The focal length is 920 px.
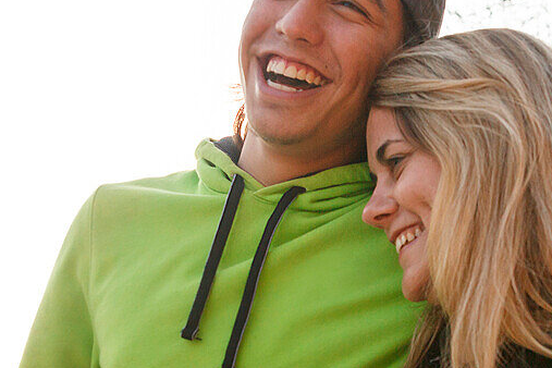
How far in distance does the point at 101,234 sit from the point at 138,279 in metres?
0.23

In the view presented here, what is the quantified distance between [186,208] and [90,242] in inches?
11.3

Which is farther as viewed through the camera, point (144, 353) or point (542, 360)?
point (144, 353)

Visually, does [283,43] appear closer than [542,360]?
No

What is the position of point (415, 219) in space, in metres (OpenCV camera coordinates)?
(0.36, 0.09, 2.35)

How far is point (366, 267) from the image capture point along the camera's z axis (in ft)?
8.27

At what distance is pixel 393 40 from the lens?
9.35 ft

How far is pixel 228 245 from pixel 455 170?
687mm

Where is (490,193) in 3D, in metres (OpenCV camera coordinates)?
(0.53, 0.02, 2.22)

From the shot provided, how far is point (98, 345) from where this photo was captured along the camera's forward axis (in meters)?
2.61

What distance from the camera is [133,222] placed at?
2.70 meters

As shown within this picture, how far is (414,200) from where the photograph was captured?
2345 millimetres

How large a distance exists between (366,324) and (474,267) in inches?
15.5

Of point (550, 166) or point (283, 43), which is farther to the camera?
point (283, 43)

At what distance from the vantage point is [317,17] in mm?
2722

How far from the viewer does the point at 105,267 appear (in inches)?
104

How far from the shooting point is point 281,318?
2391 millimetres

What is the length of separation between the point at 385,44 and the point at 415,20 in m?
0.19

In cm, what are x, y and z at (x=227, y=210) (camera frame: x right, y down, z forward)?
(-13, 8, 260)

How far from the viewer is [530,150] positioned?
2242 mm

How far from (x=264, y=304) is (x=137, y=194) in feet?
1.85
